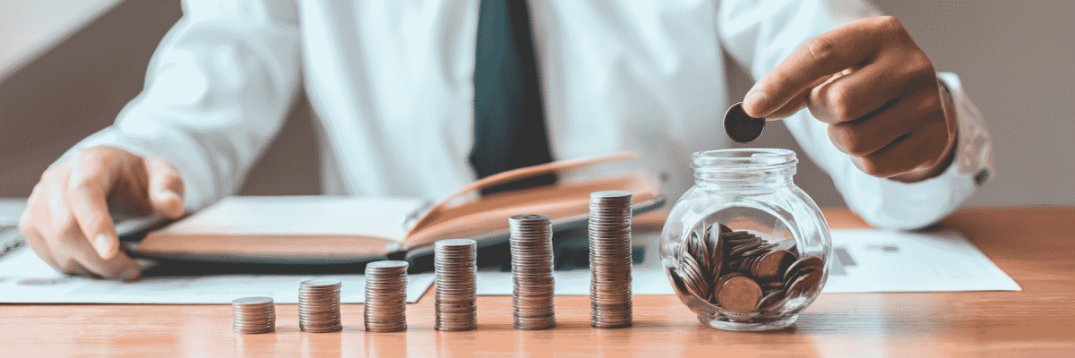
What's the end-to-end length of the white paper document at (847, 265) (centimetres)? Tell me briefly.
Somewhere around 32.9 cm.
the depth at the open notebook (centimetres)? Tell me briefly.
67.2 cm, roughly.
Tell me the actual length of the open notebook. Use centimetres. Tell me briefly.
Best guess, 32.9 cm.
